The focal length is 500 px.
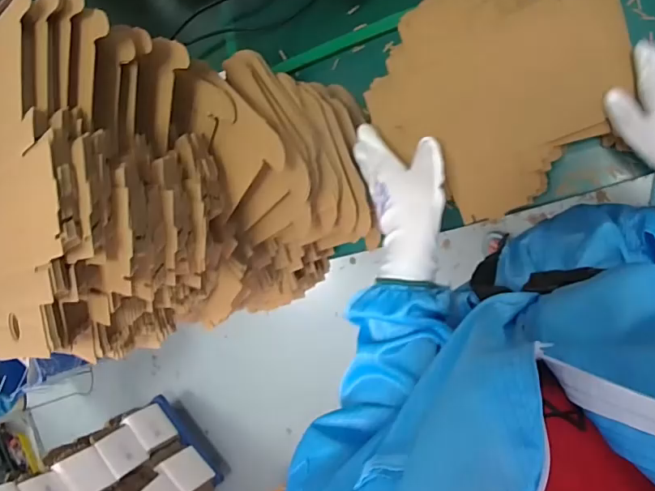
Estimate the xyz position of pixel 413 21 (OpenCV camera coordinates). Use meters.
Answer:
(0.092, -0.252, 0.521)

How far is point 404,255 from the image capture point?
0.437 m

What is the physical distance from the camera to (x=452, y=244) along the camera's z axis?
1430 millimetres

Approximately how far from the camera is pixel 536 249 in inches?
17.64

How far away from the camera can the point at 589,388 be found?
198 millimetres

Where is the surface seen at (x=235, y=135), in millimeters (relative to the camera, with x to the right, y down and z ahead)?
(-91, -103, 474)

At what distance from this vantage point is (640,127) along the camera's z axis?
377 mm

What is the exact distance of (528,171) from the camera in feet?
1.597

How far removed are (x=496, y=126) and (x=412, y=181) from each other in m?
0.119

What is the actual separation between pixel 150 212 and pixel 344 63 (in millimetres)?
442

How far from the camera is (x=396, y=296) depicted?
419mm

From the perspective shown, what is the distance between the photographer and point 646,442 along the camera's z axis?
0.162 metres

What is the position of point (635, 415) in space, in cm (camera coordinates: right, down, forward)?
(12.2, 7.7, 17.2)

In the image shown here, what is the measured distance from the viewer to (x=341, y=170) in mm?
535
